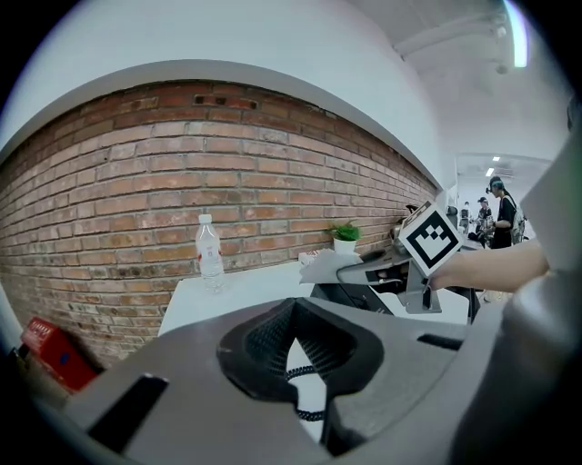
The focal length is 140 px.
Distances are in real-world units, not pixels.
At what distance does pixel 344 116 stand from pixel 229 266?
824mm

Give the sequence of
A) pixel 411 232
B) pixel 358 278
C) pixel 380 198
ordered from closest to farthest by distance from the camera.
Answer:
pixel 411 232
pixel 358 278
pixel 380 198

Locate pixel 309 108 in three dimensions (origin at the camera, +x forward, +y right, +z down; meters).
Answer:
(0.486, 0.078, -0.548)

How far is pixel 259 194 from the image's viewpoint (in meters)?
0.480

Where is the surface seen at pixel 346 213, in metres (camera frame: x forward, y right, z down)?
(0.694, 0.285, -0.095)

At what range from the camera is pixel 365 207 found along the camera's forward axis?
763mm

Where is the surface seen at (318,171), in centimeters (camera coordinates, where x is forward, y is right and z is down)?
(57.1, 11.8, -26.8)

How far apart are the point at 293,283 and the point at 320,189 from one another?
0.414 meters

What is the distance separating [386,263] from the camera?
17.1cm

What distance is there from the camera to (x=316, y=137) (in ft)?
1.749

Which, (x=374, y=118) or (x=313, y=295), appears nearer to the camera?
(x=313, y=295)

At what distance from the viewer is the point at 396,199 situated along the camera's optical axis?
939mm

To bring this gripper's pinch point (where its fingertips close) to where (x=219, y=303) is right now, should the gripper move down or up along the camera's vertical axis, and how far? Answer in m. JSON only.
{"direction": "down", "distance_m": 0.141}

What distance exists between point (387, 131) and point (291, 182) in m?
0.621

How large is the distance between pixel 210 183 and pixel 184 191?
9.0 cm

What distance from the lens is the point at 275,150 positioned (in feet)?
1.548

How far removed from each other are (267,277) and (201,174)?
16.32 inches

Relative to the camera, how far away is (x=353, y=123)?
1.983 feet

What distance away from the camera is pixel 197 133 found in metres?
0.341

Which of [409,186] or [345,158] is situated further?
[409,186]

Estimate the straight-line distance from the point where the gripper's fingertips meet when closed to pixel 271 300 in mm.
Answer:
288

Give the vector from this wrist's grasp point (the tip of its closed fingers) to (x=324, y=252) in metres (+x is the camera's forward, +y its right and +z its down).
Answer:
(0.151, 0.055, -0.012)

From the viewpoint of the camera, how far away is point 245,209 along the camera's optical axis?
46.7cm

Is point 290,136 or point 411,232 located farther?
point 290,136

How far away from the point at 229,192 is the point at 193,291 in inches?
13.46

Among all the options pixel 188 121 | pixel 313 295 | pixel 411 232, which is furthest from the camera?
pixel 188 121

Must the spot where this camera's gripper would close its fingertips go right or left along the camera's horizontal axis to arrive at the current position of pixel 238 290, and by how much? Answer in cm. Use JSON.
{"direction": "left", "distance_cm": 17.2}
